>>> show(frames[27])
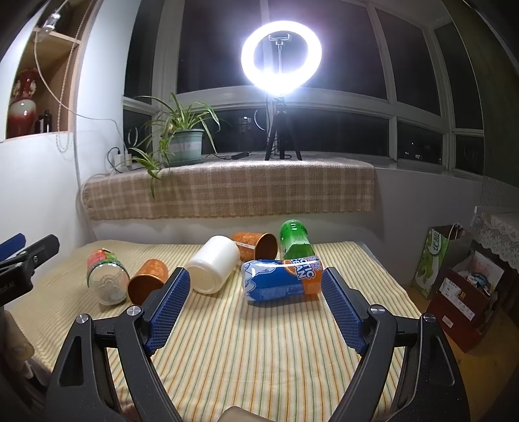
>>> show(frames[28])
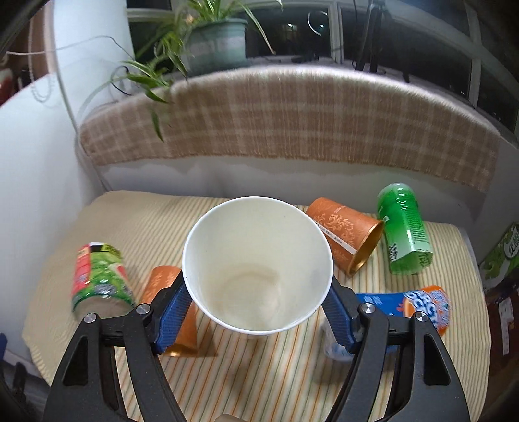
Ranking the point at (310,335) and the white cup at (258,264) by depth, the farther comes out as the point at (310,335).
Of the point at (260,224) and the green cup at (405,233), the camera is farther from the green cup at (405,233).
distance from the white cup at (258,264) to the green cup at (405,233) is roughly 17.6 cm
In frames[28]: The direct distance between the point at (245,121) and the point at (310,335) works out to 28.4 cm.
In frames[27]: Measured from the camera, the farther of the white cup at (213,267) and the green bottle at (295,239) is the green bottle.
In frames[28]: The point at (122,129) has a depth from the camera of 31.5 cm.
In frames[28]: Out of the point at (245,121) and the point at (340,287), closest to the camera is the point at (340,287).
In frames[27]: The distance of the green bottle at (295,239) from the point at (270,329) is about 19.2 cm.
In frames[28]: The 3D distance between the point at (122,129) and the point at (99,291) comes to 32.6 cm.
